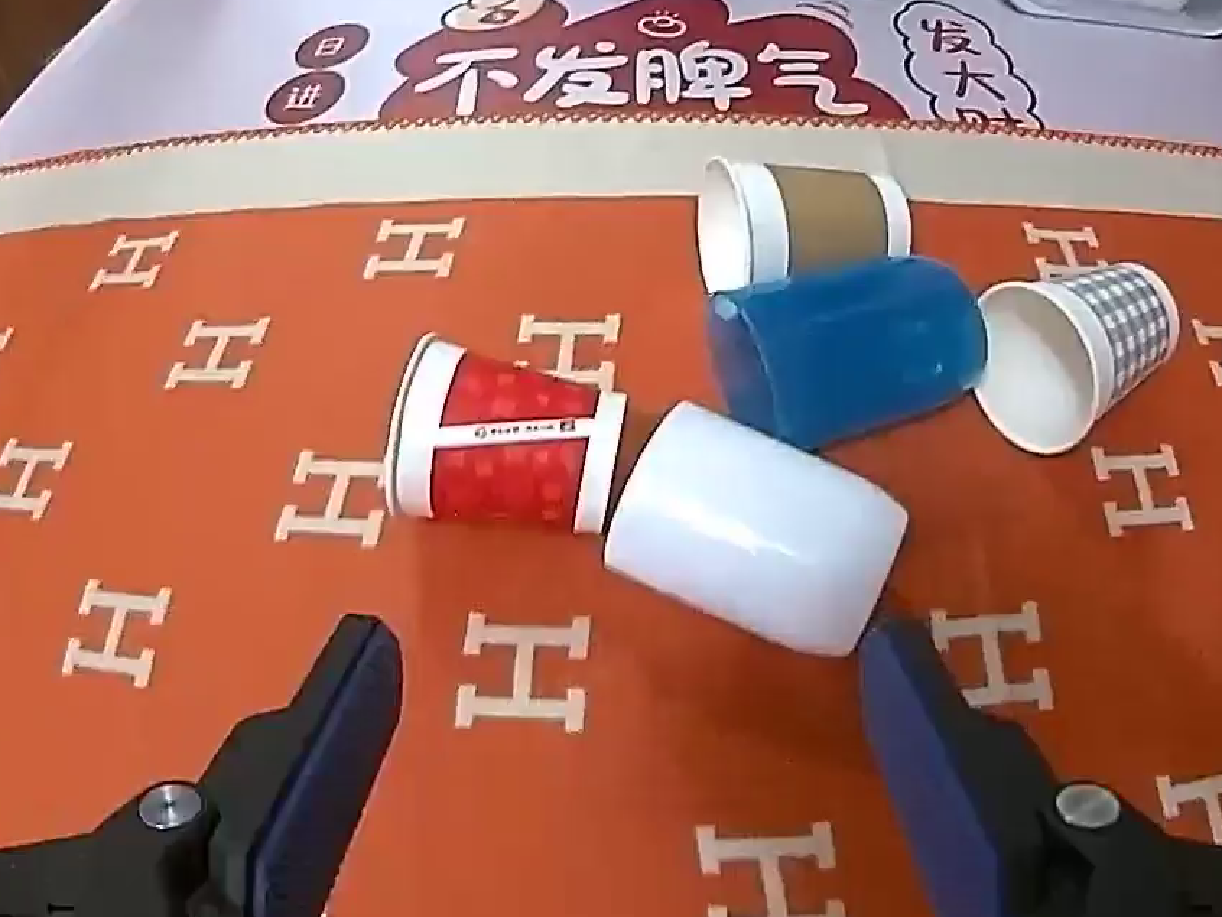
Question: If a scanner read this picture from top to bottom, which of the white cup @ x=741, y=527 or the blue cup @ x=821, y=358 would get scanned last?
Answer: the white cup

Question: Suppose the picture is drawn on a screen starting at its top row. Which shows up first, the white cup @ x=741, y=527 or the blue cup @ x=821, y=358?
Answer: the blue cup

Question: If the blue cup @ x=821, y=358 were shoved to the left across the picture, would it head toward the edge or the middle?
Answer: the middle

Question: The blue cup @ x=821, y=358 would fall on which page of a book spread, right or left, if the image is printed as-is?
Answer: right

